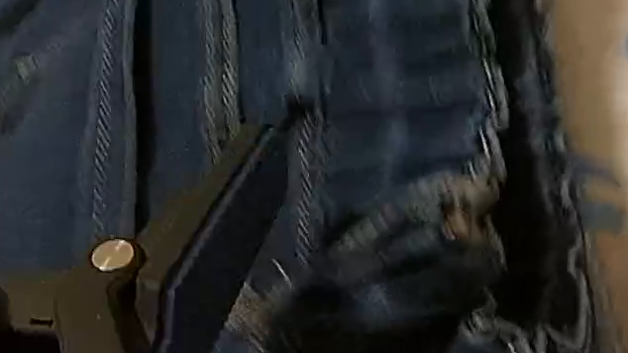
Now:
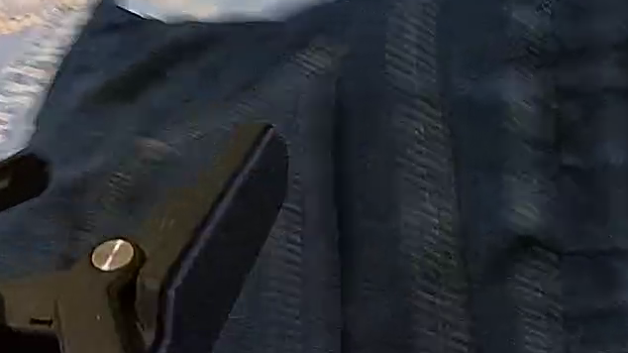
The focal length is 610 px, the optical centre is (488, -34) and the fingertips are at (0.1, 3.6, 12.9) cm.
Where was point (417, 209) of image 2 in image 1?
[212, 86]
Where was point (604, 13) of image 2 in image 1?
out of view
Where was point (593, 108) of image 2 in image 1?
out of view
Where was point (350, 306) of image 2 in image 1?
[154, 187]
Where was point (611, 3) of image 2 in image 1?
out of view
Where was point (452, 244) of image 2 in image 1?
[234, 113]
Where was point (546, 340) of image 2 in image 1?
[317, 206]
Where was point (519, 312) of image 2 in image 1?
[295, 177]
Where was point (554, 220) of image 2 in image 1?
[319, 79]
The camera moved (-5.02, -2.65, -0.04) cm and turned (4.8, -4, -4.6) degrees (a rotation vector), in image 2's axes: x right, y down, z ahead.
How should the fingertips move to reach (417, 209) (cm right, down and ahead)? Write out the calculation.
Match in image 1: (212, 86)
Lens distortion: too large to triangulate
Depth by eye ≈ 17.4 cm
Right of the camera ≈ -2.1 cm
Down from the camera ≈ 7.4 cm
Offset = (right, down, depth) - fingertips = (-2.1, 7.4, 17.4) - (0.1, 3.6, 12.9) = (-2.2, 3.8, 4.5) cm
Between the fingers? no
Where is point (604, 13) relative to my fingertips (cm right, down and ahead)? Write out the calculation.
Match in image 1: out of view, so can't triangulate
Depth by eye ≈ 17.3 cm
Right of the camera = (x - centre x) × depth / focal length = (604 - 488) × 17.3 / 610 = 3.3 cm
Down from the camera = (y - centre y) × depth / focal length = (13 - (-34)) × 17.3 / 610 = 1.3 cm
Offset = (right, down, depth) - fingertips = (3.3, 1.3, 17.3) - (0.1, 3.6, 12.9) = (3.2, -2.3, 4.4) cm
Between the fingers? no
